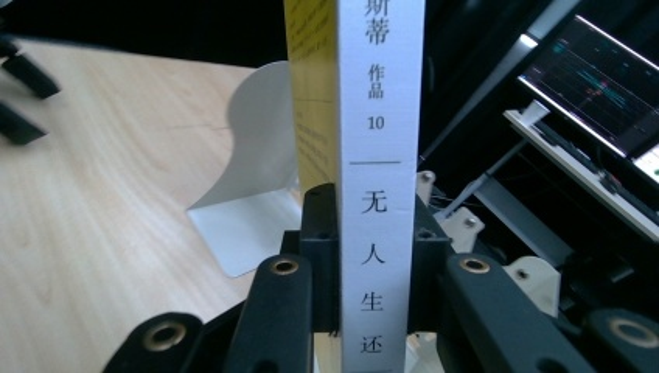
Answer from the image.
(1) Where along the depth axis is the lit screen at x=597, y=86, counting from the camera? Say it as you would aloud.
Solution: one hundred fifty-nine centimetres
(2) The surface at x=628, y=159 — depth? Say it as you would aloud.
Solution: one hundred fifty-seven centimetres
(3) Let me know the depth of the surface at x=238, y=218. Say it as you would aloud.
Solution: thirty-six centimetres
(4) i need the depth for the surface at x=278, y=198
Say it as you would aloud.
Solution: forty-two centimetres
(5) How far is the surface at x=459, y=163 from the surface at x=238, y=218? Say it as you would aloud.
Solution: one hundred ninety-seven centimetres
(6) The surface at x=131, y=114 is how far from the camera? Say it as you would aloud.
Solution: thirty-nine centimetres
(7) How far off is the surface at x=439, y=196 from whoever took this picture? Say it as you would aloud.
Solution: two hundred seventeen centimetres
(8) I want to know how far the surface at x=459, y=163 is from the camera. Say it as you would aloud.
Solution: two hundred ten centimetres
